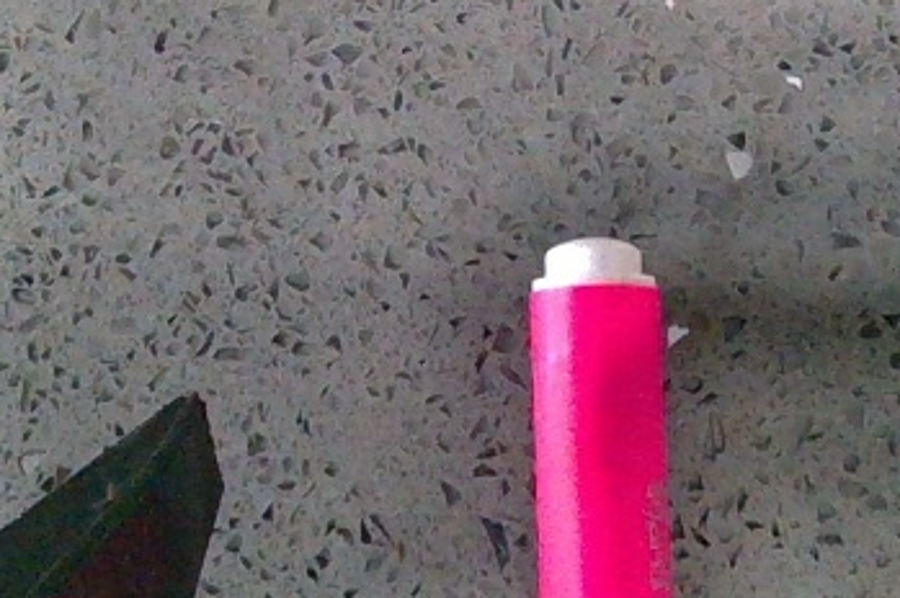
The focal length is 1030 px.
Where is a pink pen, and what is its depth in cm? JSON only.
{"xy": [596, 305], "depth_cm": 11.7}
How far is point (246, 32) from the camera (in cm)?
14.3
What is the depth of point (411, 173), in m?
0.136
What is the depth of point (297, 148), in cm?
13.9
